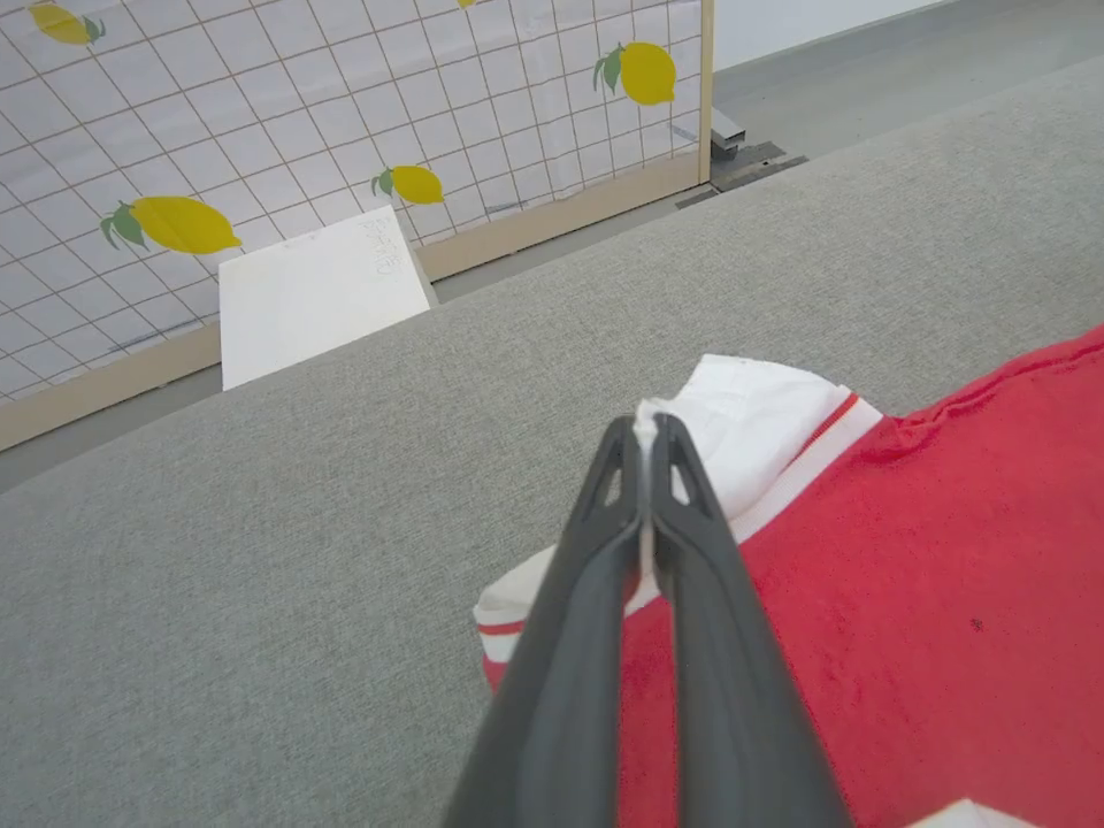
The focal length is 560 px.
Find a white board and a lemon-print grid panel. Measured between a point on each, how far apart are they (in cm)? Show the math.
White board: pixel (314, 286), depth ≈ 63.7 cm
Lemon-print grid panel: pixel (236, 114), depth ≈ 56.6 cm
Gap in the image plane ≈ 17.4 cm
Depth gap = 63.7 - 56.6 = 7.1 cm
Total distance = √(gap in the image plane² + depth gap²) = √(17.4² + 7.1²) = 18.8 cm
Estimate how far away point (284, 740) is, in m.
0.17
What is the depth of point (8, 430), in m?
0.69
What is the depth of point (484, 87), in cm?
65.8
